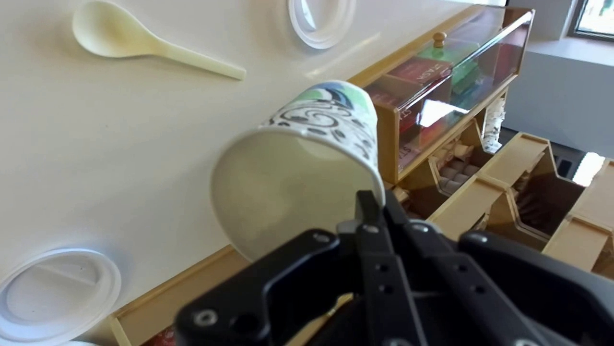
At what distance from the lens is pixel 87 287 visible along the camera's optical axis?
12.28 inches

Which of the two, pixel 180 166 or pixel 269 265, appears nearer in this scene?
pixel 269 265

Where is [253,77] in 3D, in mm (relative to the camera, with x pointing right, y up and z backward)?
(-55, 97, -350)

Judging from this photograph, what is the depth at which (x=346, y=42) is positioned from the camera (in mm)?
422

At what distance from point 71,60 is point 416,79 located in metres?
0.36

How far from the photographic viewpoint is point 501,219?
531 millimetres

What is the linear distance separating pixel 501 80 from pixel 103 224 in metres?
0.61

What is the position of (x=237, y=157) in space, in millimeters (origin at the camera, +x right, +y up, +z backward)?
(-38, 9, -187)

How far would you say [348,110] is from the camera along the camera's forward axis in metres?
0.20

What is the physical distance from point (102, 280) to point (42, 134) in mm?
141

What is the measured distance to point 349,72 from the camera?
1.476 feet

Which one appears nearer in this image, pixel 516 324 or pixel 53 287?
pixel 516 324

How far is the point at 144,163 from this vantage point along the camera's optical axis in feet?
1.01

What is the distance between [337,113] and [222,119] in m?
0.19

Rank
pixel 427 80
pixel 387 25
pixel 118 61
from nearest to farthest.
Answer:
pixel 118 61 < pixel 427 80 < pixel 387 25

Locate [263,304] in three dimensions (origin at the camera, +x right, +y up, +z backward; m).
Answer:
(-0.012, -0.034, -0.092)

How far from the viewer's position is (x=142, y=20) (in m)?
0.26

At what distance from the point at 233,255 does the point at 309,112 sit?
28.6 cm

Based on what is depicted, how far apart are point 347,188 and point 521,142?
0.53m

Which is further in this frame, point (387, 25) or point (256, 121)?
point (387, 25)

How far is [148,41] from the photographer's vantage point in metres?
0.26

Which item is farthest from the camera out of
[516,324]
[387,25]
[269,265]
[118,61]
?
[387,25]

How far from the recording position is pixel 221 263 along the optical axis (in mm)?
407
